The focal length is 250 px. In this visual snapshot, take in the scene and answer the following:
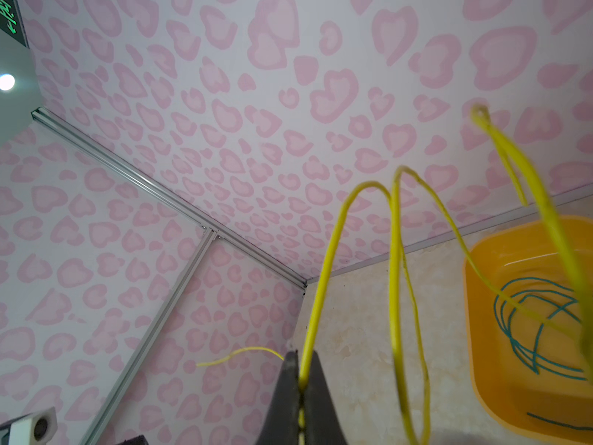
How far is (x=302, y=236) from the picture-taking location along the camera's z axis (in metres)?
0.78

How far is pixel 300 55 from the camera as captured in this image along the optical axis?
404mm

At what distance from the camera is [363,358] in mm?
549

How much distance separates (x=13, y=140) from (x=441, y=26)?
100.1cm

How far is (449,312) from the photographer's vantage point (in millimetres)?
447

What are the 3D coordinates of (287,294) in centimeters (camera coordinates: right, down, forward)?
(-3.5, 26.3, 96.1)

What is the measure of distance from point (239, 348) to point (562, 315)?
772 millimetres

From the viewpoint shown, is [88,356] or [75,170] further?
[75,170]

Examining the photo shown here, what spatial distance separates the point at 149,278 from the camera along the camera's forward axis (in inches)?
29.06

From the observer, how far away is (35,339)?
1.906ft

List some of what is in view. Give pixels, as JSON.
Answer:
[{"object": "thin flexible cable", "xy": [393, 270]}]

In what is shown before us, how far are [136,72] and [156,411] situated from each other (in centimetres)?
77.1

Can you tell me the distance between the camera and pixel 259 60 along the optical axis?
16.98 inches

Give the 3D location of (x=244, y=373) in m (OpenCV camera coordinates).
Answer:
(-0.166, 0.452, 0.792)

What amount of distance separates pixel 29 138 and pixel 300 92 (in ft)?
2.54

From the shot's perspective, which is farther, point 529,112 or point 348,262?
point 348,262

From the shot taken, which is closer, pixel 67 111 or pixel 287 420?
pixel 287 420

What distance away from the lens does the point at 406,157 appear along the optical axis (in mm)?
466
